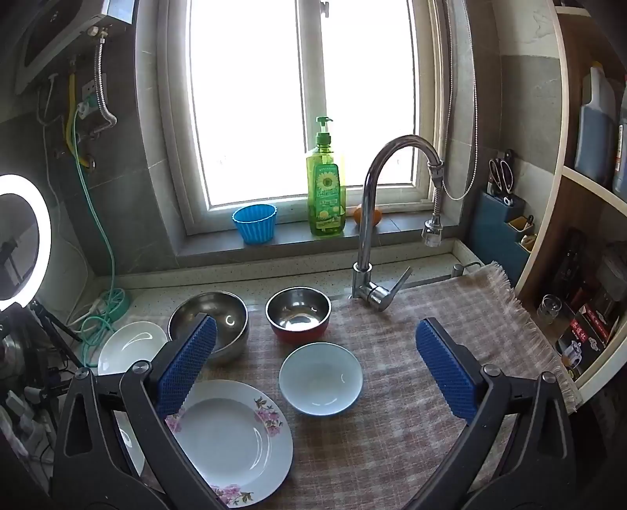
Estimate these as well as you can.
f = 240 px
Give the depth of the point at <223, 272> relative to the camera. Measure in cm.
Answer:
58.1 cm
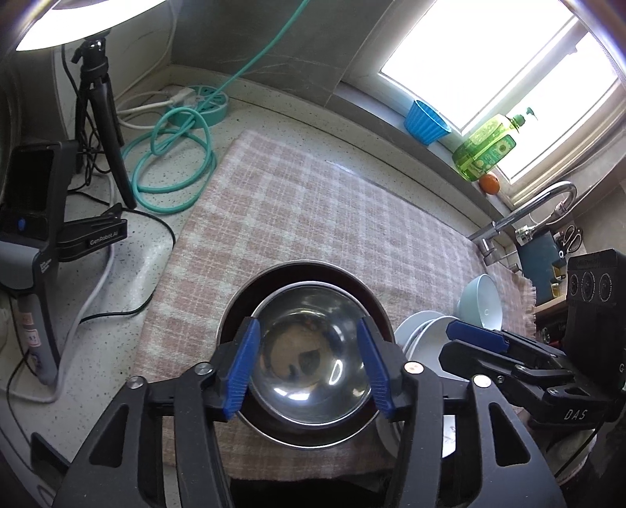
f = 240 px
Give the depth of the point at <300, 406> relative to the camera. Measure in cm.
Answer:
15.2 cm
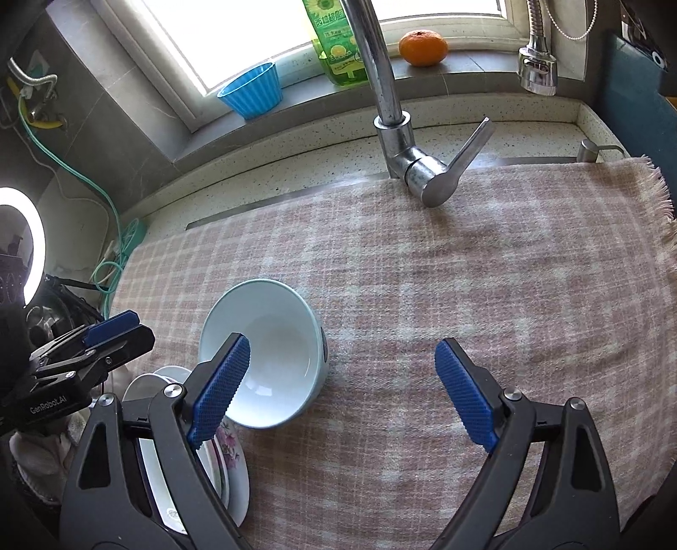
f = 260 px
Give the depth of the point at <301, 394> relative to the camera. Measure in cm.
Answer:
17.0 cm
